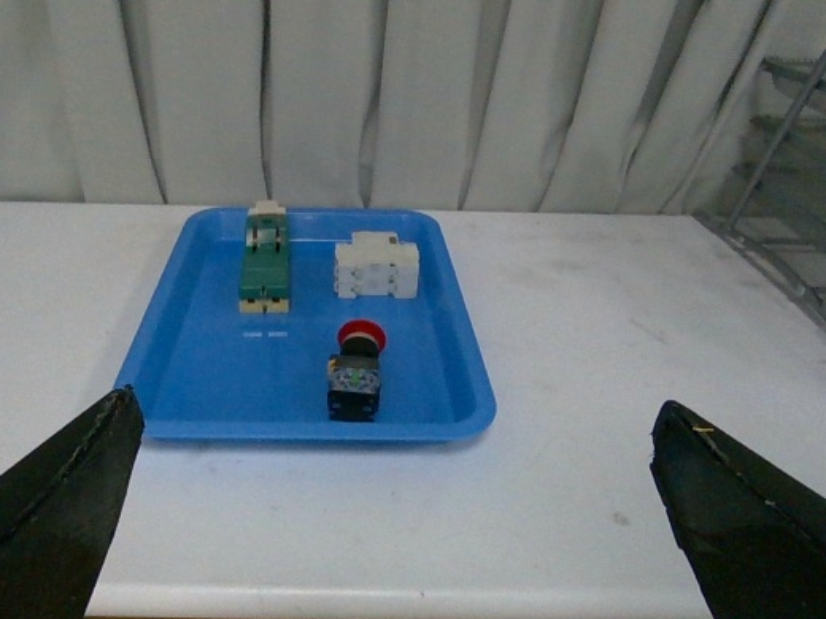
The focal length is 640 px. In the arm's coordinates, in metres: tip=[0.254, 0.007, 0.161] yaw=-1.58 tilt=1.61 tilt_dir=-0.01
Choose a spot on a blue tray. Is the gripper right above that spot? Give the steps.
Blue tray: at (220, 381)
Going straight down, the gripper lands: below the image
Offset right in the image ≈ -0.088 m
Offset up in the image ≈ 0.309 m
Image right, in the arm's axes = (cos(yaw), sin(yaw)) = (cos(-1.58), sin(-1.58)) = (-0.009, -1.000)
Image up, in the arm's axes = (-sin(yaw), cos(yaw)) = (1.000, -0.009)
Move = offset right × image right + offset up × image up = -0.088 × (-0.009, -1.000) + 0.309 × (1.000, -0.009) = (0.310, 0.085) m
Goal = tip + move = (0.254, 0.007) + (0.310, 0.085) = (0.564, 0.092) m
Distance to move = √(0.310² + 0.085²) = 0.321 m
Lined up (within 0.02 m)? 0.321 ≥ 0.02, so no
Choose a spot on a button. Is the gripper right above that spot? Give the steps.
Button: at (358, 370)
Going straight down, the gripper lands: below the image
Offset right in the image ≈ 0.016 m
Offset up in the image ≈ 0.284 m
Image right, in the arm's axes = (cos(yaw), sin(yaw)) = (cos(-1.58), sin(-1.58)) = (-0.009, -1.000)
Image up, in the arm's axes = (-sin(yaw), cos(yaw)) = (1.000, -0.009)
Move = offset right × image right + offset up × image up = 0.016 × (-0.009, -1.000) + 0.284 × (1.000, -0.009) = (0.284, -0.019) m
Goal = tip + move = (0.254, 0.007) + (0.284, -0.019) = (0.538, -0.012) m
Distance to move = √(0.284² + (-0.019)²) = 0.285 m
Lined up (within 0.02 m)? 0.285 ≥ 0.02, so no
